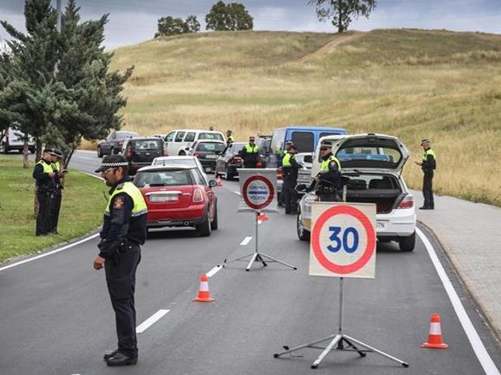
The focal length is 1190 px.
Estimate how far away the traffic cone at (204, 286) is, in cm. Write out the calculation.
Opposite edges: (203, 273), (203, 302)
Physical size ~ 35.9 cm
Size in the image = 302 - 273 = 29 px
Distance from the camera = focal length * physical size / size in the image = 1190 * 35.9 / 29 = 1473.1 cm
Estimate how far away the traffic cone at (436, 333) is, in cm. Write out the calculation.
Opposite edges: (434, 313), (434, 348)
Physical size ~ 34.7 cm
Size in the image = 348 - 313 = 35 px
Distance from the camera = focal length * physical size / size in the image = 1190 * 34.7 / 35 = 1179.8 cm
